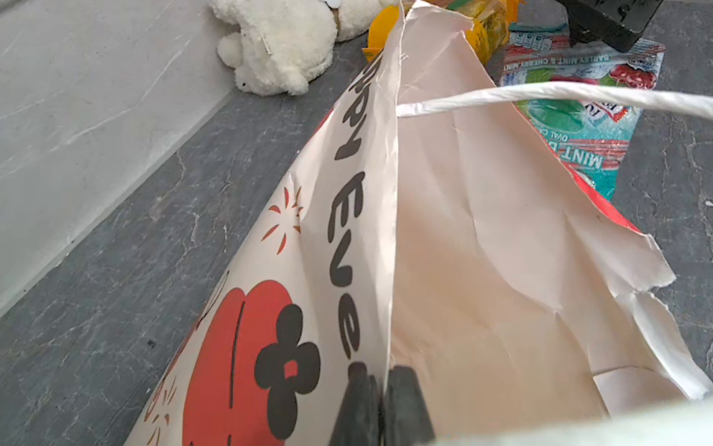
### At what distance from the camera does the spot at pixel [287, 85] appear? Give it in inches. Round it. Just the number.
22

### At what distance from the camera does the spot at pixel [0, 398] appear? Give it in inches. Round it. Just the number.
18

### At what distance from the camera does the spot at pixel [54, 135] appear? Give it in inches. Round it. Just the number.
20

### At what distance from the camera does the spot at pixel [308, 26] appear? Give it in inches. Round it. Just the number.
23

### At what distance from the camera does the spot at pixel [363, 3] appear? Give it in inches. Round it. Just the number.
24

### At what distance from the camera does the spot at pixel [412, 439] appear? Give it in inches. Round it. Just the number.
3

